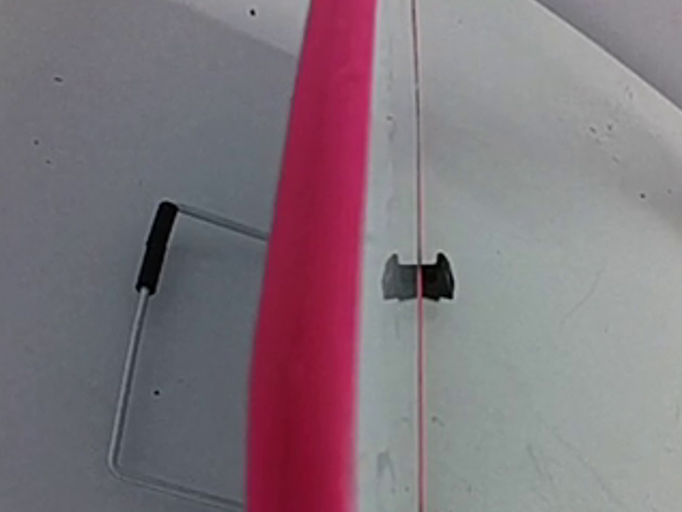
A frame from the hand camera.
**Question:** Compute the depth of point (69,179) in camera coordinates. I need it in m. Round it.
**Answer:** 0.40 meters

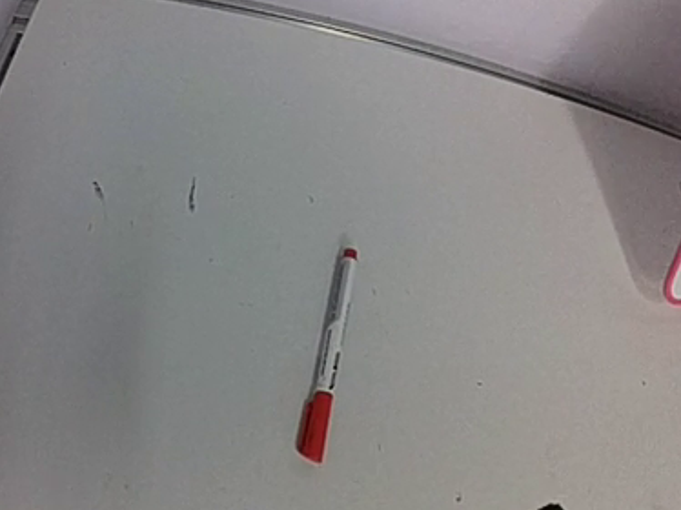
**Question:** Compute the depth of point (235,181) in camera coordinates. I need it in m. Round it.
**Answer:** 0.42 meters

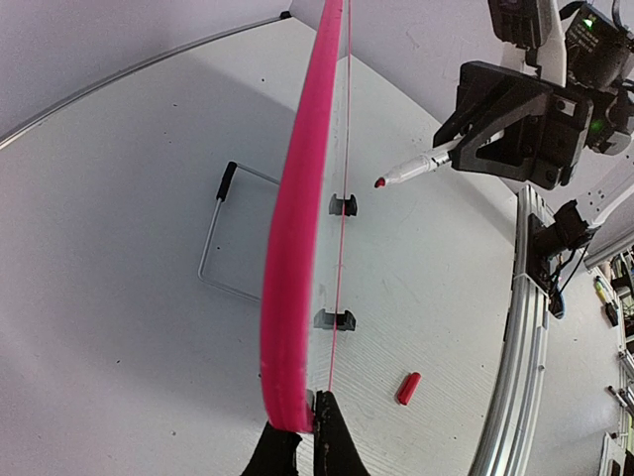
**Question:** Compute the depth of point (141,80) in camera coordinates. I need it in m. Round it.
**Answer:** 0.43 meters

